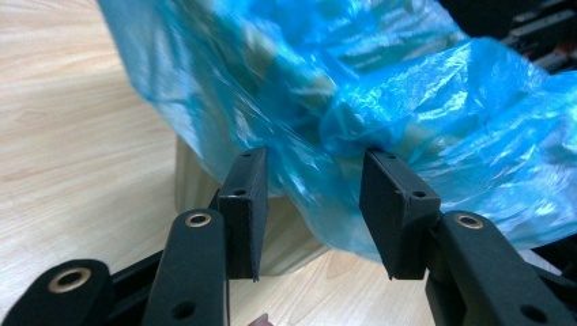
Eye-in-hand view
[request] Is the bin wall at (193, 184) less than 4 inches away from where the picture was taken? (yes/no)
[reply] no
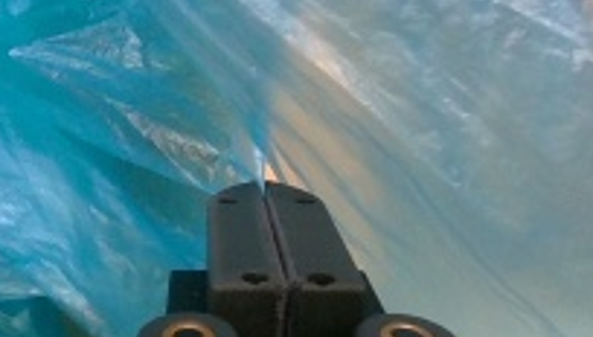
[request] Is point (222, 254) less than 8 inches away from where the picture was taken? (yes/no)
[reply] yes
